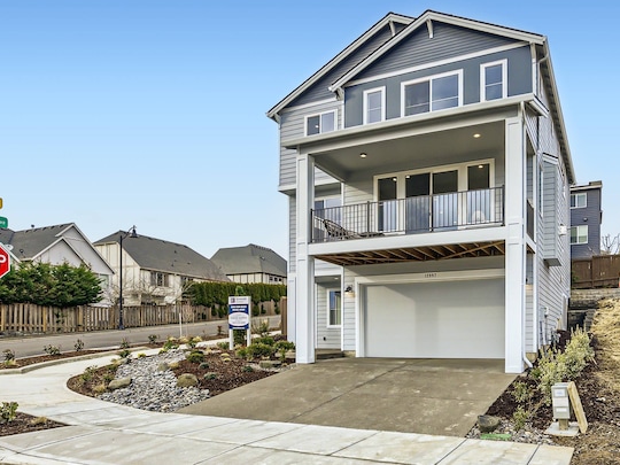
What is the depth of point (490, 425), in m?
8.180
